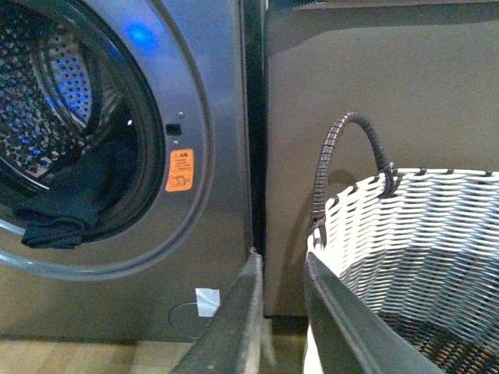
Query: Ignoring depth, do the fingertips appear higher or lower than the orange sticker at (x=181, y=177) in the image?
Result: lower
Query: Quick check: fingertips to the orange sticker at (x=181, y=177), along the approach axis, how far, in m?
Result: 0.298 meters
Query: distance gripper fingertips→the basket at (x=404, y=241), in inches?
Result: 15.4 inches
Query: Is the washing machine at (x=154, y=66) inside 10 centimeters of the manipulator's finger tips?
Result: no
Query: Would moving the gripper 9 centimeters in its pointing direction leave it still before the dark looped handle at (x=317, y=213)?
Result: yes
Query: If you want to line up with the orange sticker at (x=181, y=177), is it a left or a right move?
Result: left
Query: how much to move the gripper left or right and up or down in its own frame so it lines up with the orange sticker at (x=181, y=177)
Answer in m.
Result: left by 0.102 meters / down by 0.125 meters
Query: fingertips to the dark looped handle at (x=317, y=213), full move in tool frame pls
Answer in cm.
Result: right by 4.9 centimeters / down by 8.0 centimeters / forward by 14.4 centimeters
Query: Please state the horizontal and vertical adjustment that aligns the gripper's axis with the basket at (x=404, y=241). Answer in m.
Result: right by 0.206 meters / down by 0.207 meters
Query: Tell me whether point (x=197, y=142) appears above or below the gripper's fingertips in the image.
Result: above
